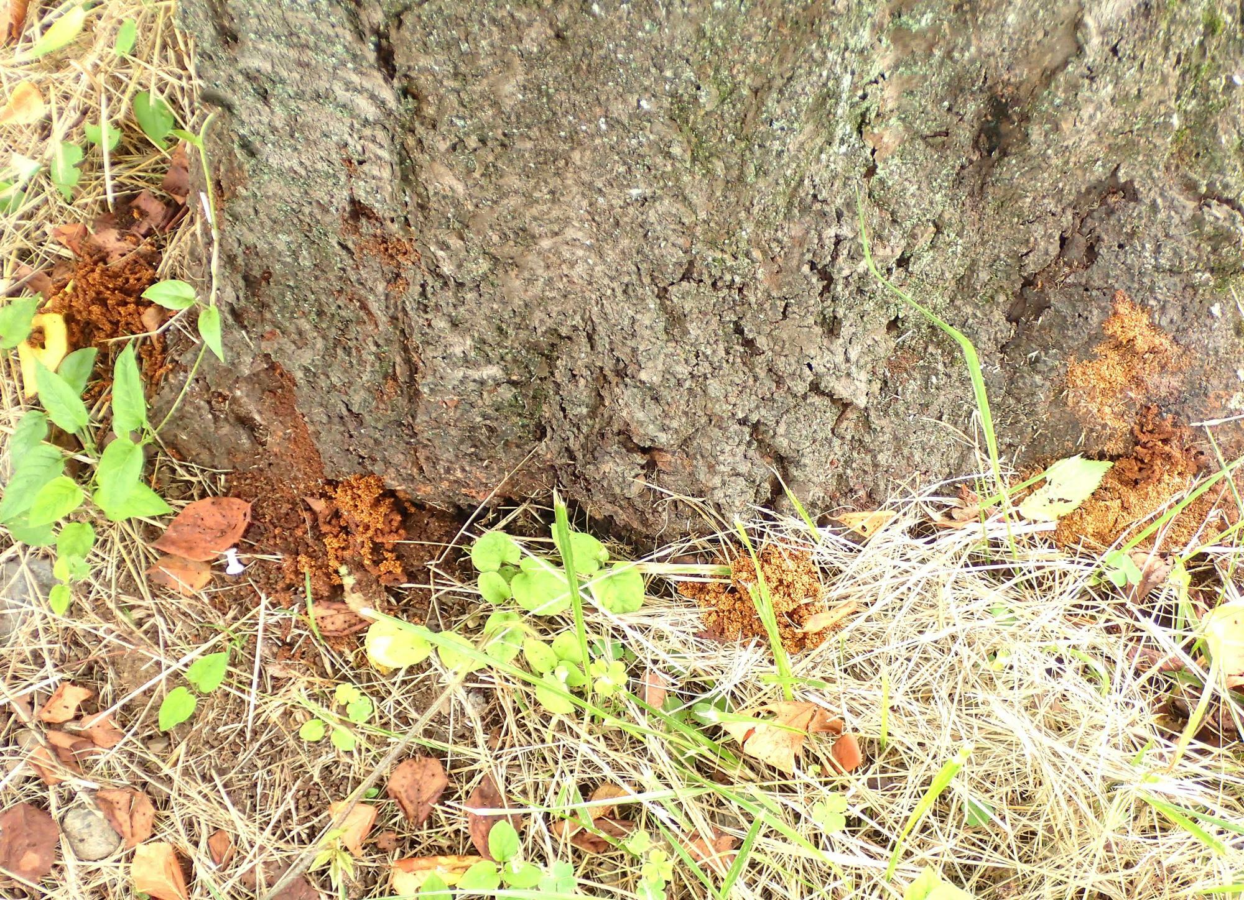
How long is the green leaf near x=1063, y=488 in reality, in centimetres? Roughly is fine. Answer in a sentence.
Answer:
End to end, the green leaf near x=1063, y=488 spans about 6 cm.
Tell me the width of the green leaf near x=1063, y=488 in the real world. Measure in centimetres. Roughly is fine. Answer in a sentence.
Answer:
A grasp on the green leaf near x=1063, y=488 requires a jaw opening of about 3 cm.
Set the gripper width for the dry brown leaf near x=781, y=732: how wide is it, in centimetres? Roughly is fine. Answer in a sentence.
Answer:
The true width of the dry brown leaf near x=781, y=732 is 5 cm.
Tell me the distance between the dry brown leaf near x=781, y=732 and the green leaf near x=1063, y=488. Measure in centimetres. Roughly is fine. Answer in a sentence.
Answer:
distance from the dry brown leaf near x=781, y=732 to the green leaf near x=1063, y=488 is roughly 24 cm
